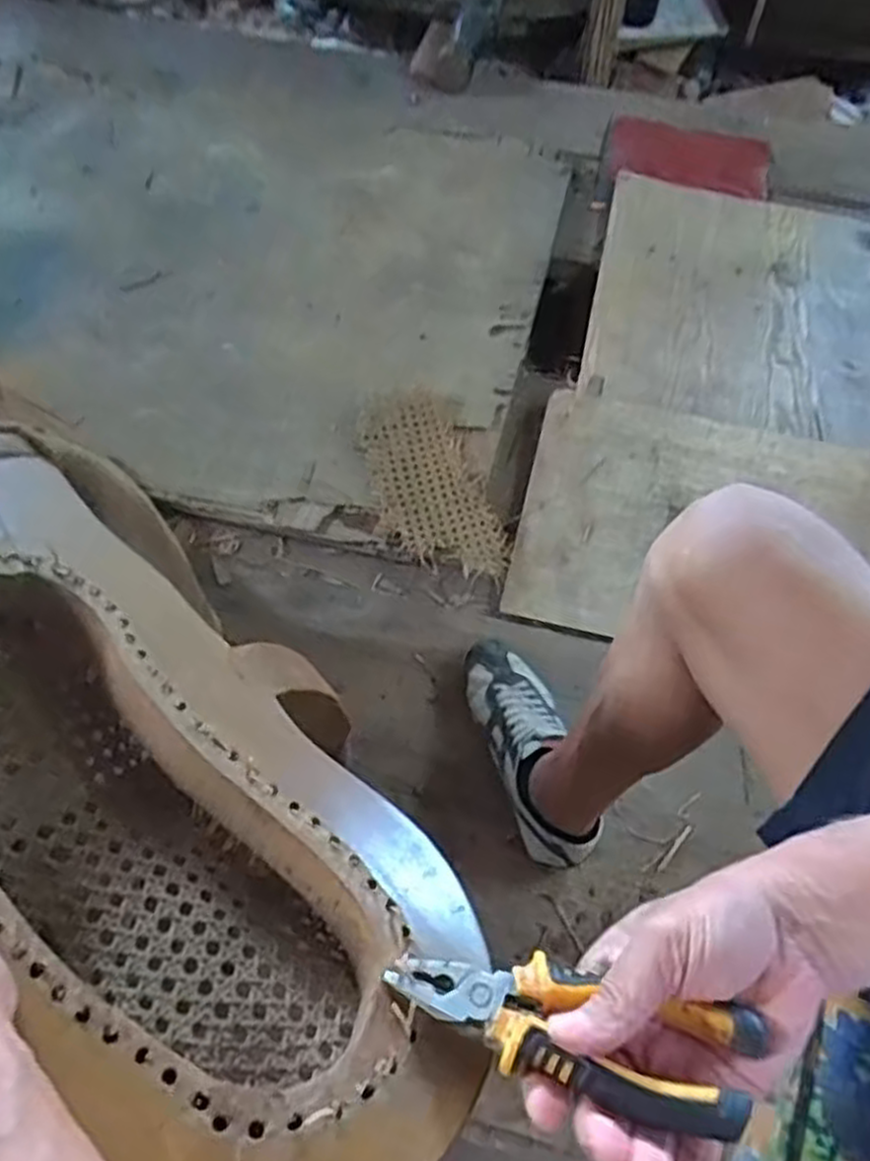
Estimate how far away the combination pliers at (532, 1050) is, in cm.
34.5
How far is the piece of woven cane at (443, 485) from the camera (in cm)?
111.8
